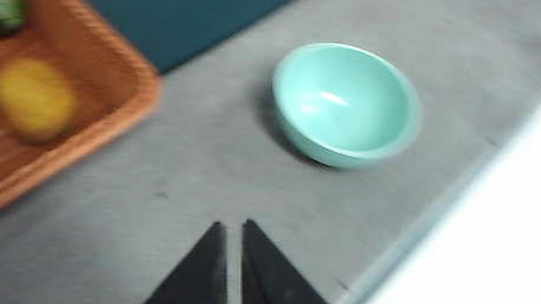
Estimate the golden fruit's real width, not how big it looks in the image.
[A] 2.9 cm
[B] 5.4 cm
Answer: [B] 5.4 cm
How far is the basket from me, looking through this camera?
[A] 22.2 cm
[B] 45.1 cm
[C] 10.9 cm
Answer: [B] 45.1 cm
